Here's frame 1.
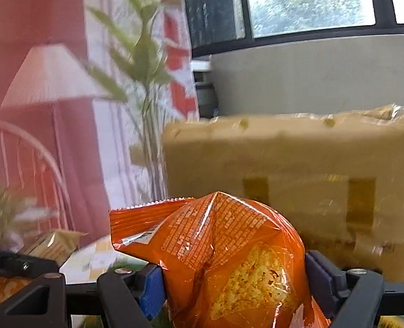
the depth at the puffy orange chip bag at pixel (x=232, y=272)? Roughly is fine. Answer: Somewhere near 11 cm.
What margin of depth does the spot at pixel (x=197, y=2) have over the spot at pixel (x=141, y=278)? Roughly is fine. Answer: The gap is 171 cm.
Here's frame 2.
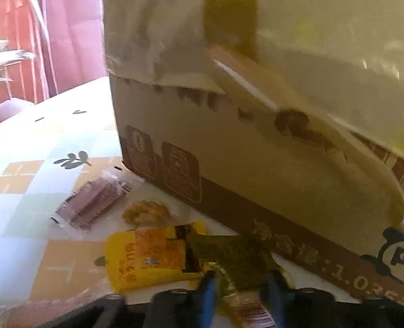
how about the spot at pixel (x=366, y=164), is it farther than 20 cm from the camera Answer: No.
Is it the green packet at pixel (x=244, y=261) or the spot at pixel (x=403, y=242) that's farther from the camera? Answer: The green packet at pixel (x=244, y=261) is the more distant one.
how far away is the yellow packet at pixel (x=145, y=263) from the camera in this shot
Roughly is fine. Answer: I'd estimate 17 cm.
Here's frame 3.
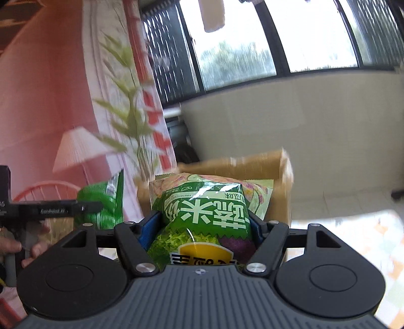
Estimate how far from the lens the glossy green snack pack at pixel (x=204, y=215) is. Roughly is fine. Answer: Estimated at 11 cm.
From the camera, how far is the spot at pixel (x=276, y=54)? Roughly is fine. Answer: The depth is 126 cm.
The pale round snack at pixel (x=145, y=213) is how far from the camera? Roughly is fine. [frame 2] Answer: Maybe 21 cm.
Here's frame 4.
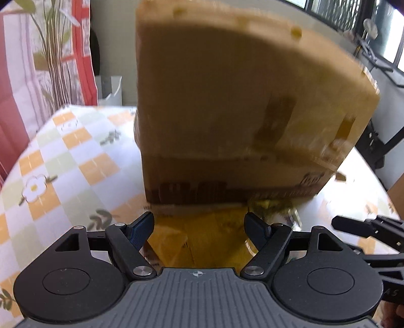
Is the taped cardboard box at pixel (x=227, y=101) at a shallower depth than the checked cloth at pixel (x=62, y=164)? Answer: Yes.
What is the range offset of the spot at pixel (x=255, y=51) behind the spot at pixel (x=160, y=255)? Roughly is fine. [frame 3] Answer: My estimate is 122 cm.
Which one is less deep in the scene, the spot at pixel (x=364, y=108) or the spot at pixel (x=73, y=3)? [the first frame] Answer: The spot at pixel (x=73, y=3), I think.
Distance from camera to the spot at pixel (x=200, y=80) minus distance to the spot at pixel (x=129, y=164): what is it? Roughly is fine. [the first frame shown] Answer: 79 cm farther.
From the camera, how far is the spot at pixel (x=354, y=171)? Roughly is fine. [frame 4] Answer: It's 38 cm away.
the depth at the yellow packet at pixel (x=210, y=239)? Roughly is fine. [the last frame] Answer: Maybe 22 cm.
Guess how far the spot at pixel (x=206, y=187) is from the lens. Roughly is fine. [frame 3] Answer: I'd estimate 13 cm.
